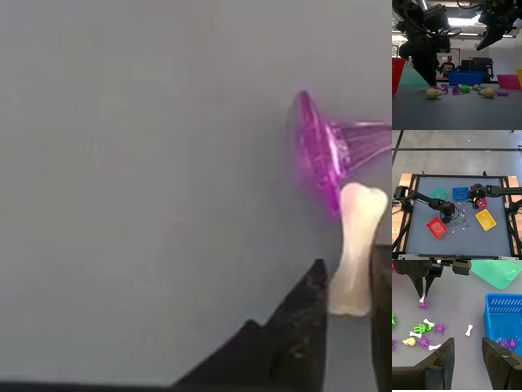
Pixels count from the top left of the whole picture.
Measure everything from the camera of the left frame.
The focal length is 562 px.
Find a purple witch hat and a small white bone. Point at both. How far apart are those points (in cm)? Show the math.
Purple witch hat: pixel (333, 149), depth ≈ 10.6 cm
Small white bone: pixel (356, 246), depth ≈ 10.6 cm
Offset across the image ≈ 1.9 cm
Depth offset = 10.6 − 10.6 = 0.0 cm
Straight-line distance = √(offset across the image² + depth offset²) = √(1.9² + 0.0²) = 1.9 cm
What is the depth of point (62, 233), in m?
0.108
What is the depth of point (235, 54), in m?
0.111
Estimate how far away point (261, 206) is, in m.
0.109
